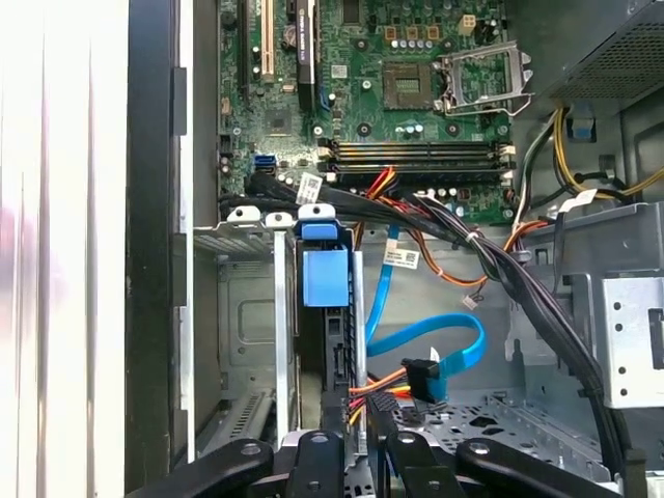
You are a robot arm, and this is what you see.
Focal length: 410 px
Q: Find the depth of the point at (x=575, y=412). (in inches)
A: 10.8
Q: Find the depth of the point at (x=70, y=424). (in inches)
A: 13.1
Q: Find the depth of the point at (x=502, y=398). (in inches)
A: 13.4
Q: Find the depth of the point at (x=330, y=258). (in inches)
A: 7.6
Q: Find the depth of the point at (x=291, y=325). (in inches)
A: 7.8
